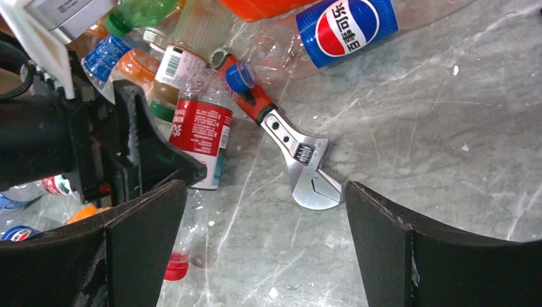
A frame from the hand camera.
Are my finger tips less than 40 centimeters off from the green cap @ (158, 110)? yes
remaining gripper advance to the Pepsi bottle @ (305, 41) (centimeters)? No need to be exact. 15 centimeters
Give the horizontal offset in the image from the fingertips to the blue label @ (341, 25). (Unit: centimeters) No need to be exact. right 6 centimeters
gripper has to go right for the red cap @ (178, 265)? no
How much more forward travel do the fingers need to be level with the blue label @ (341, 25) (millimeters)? 150 millimeters
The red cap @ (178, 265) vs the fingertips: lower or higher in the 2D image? lower
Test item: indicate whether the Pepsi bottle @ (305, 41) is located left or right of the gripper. right
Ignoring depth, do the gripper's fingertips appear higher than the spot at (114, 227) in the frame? yes
